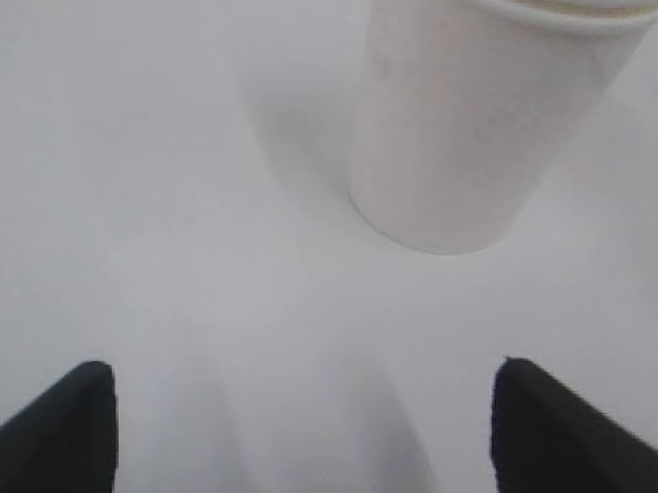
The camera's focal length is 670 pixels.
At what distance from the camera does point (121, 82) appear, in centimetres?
21.4 cm

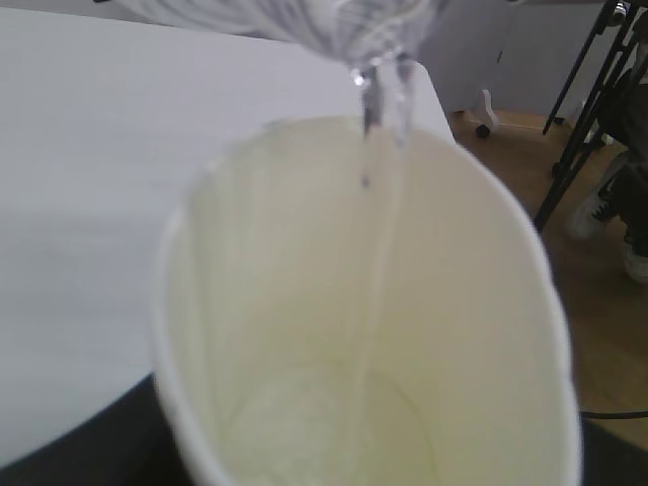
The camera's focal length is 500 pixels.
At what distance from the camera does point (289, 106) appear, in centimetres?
41.2 cm

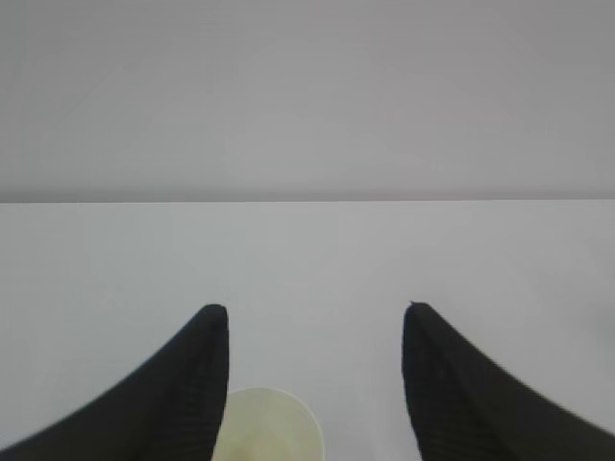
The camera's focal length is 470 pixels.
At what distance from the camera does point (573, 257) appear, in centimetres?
54.4 cm

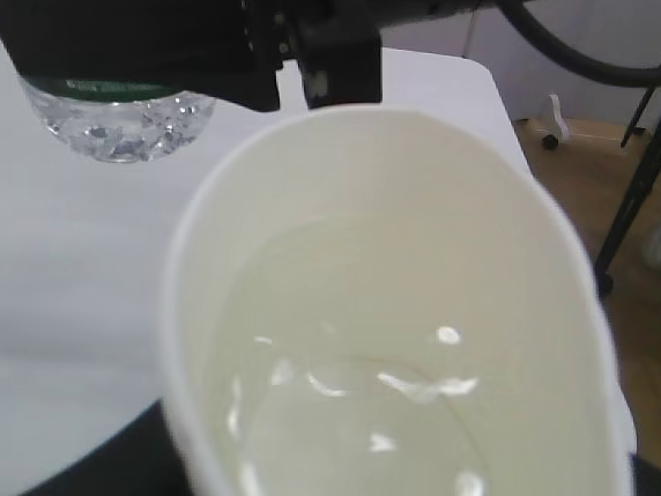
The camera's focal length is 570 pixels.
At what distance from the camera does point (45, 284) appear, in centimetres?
26.3 cm

